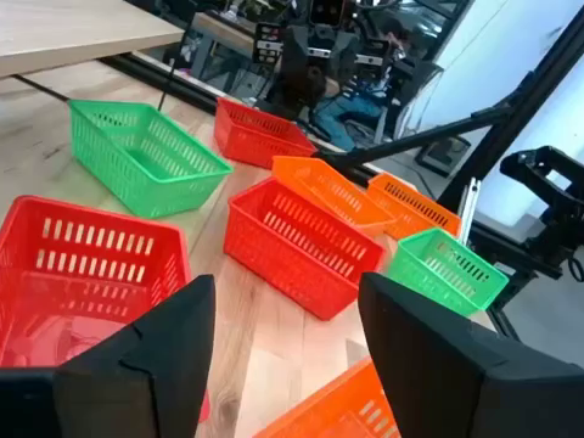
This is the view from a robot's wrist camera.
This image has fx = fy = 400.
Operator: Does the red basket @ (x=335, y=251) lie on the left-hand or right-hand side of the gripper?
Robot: right
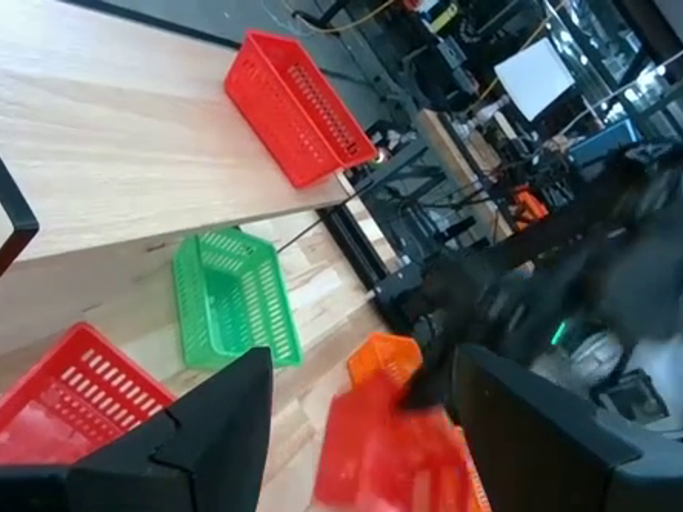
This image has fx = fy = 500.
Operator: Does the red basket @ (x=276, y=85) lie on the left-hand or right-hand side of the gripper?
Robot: left
